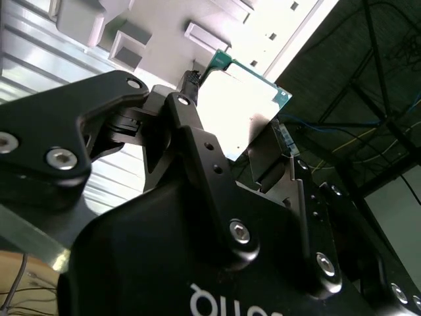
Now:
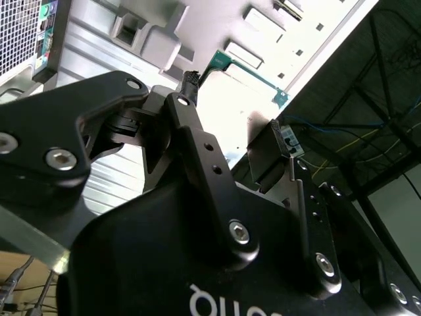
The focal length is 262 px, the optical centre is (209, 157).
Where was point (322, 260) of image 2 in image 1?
on the gripper
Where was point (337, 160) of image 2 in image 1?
[333, 160]
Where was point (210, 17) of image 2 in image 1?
out of view
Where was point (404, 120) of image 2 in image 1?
[403, 119]
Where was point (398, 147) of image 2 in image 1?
[396, 147]
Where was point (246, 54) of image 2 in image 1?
[210, 38]
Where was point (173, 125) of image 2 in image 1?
on the gripper
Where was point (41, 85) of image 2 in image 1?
out of view
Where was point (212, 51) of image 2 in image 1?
[173, 35]
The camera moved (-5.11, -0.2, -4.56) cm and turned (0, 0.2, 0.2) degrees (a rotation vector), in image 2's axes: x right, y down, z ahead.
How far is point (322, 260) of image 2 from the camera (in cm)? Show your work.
In image 1: it moves with the camera, so can't triangulate
Depth ≈ 7.7 cm
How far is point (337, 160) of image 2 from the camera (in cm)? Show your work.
In image 1: (333, 160)
Lens distortion: small
Corrected for the turn = (333, 160) rotated by (0, -0.2, -0.2) degrees = (332, 160)
Shift in x = 332 − 337 = -5 px, too small to triangulate
Depth ≈ 152.9 cm
